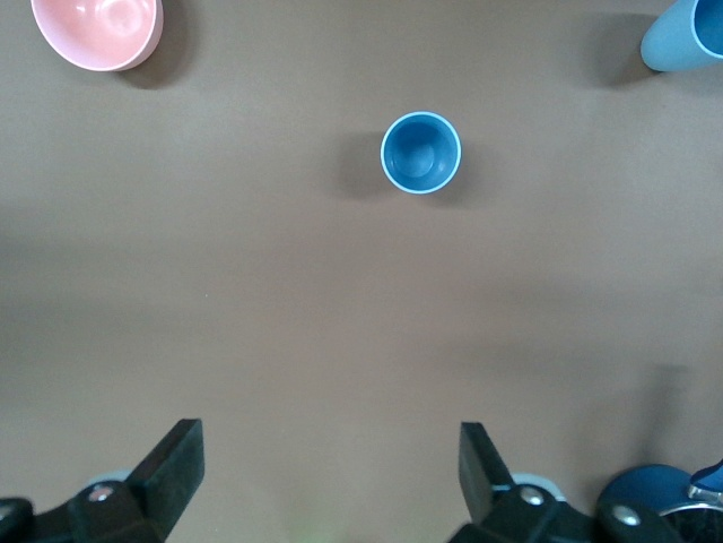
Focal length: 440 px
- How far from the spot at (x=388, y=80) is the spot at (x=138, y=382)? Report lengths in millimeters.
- It comes to 532 mm.
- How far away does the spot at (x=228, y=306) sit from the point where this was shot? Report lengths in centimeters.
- Looks like 58.8 cm.
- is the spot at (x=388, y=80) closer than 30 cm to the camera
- no
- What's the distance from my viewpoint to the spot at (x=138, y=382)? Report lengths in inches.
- Somewhere near 24.5 in.
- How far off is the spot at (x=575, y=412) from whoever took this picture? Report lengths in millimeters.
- The camera is 599 mm from the spot at (x=575, y=412).
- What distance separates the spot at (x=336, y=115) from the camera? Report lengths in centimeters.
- It's about 52.6 cm away.
